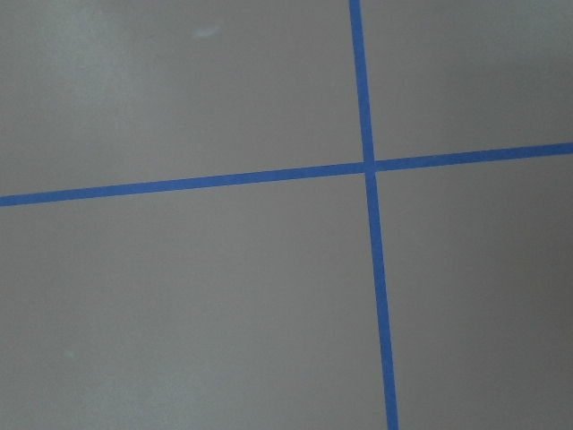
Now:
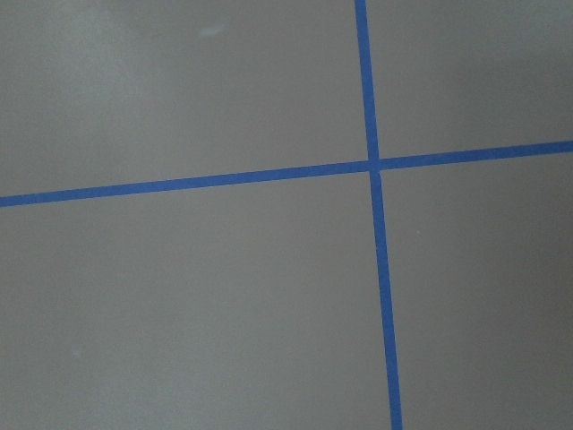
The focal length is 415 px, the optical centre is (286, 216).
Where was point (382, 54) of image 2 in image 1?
[378, 55]
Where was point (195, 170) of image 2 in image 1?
[190, 171]
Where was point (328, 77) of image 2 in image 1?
[323, 78]
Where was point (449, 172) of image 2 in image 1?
[444, 174]
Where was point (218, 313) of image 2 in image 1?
[213, 314]
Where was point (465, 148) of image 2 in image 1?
[459, 150]
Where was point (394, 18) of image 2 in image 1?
[389, 19]
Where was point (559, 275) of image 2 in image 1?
[552, 276]
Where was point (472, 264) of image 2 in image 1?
[466, 265]
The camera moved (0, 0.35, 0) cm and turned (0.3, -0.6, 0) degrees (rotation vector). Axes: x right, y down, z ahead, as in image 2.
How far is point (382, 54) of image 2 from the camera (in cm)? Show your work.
Same point in image 1: (378, 55)
Lens distortion: small
With the camera's turn undone = (378, 55) rotated by (-0.3, 0.6, 0) degrees = (382, 57)
Parallax in y = 57 - 54 = 3 px, too small to triangulate
Depth by eye: about 37.7 cm
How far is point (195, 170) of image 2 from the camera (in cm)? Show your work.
Same point in image 1: (190, 171)
Lens distortion: small
With the camera's turn undone = (190, 171) rotated by (-0.3, 0.6, 0) degrees = (195, 173)
Parallax in y = 173 - 170 = 3 px, too small to triangulate
Depth by eye: about 39.7 cm
